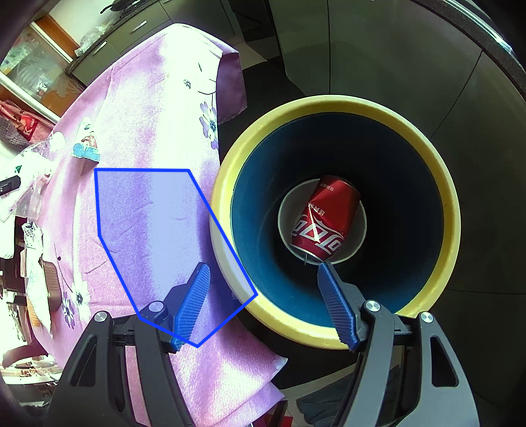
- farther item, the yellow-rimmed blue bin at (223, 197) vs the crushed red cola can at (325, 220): the crushed red cola can
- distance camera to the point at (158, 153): 0.129 m
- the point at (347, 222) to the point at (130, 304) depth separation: 0.131 m
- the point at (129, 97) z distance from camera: 0.173 m
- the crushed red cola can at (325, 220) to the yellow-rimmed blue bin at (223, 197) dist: 0.139 m
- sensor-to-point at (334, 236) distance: 0.235 m
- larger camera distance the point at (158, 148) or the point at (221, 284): the point at (221, 284)
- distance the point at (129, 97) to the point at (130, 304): 0.223 m
